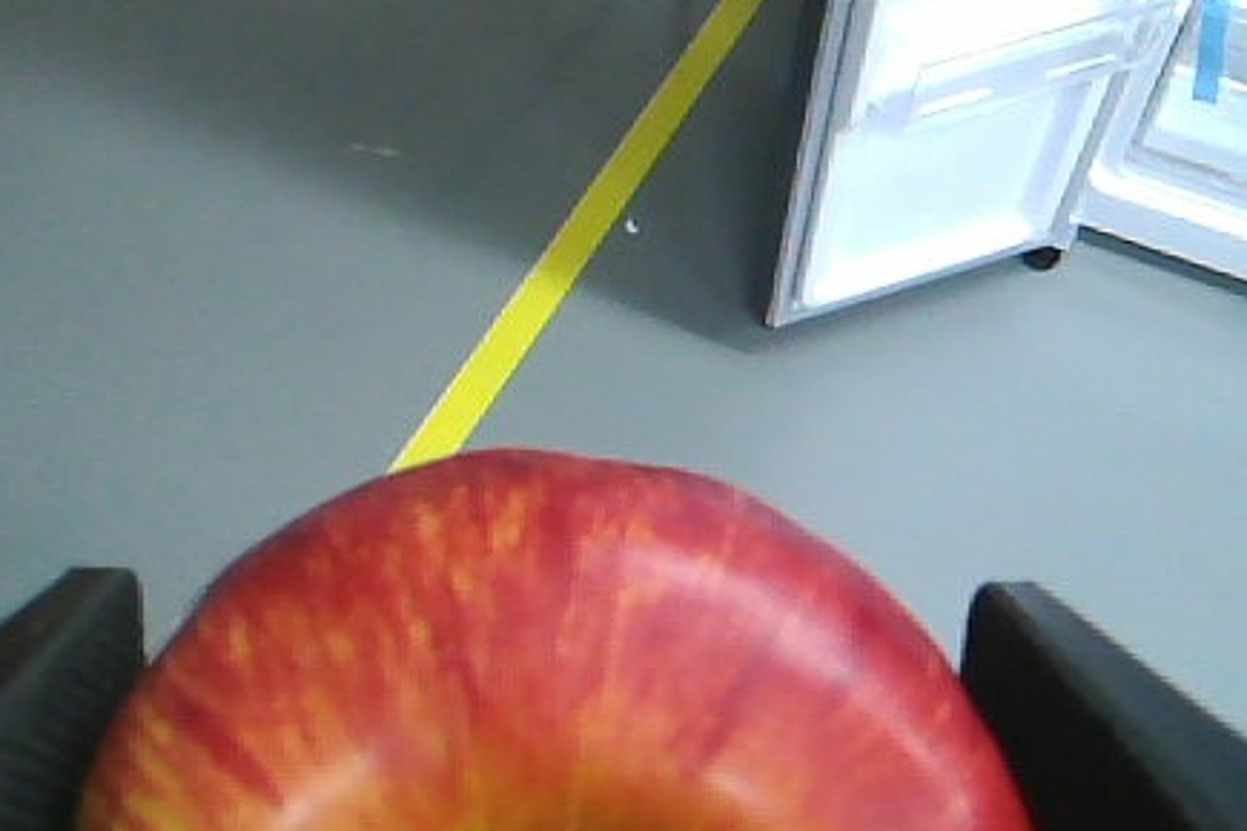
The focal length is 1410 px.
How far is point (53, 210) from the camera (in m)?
1.784
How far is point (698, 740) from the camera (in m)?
0.094
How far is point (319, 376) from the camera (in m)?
1.610
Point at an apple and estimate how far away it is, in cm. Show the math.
Pixel: (543, 755)
Endpoints: (101, 753), (999, 753)
Size in pixels = 999 - 101 = 898 px
Physical size: about 6.2 cm
Depth = focal length * physical size / size in pixels = 1410 * 6.2 / 898 = 9.7 cm
